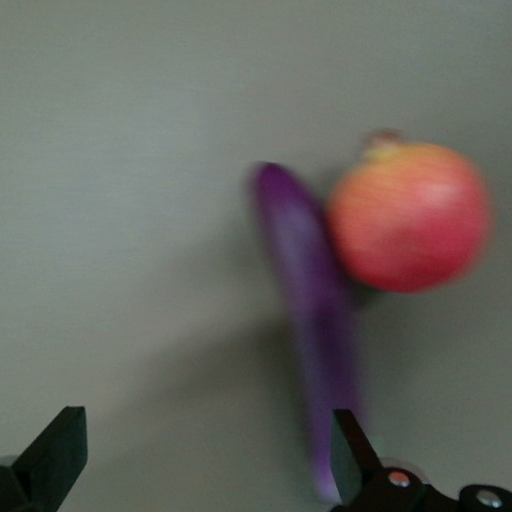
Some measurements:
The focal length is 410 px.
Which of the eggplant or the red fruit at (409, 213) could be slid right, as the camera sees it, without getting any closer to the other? the red fruit
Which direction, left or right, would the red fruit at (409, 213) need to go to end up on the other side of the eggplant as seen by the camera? left
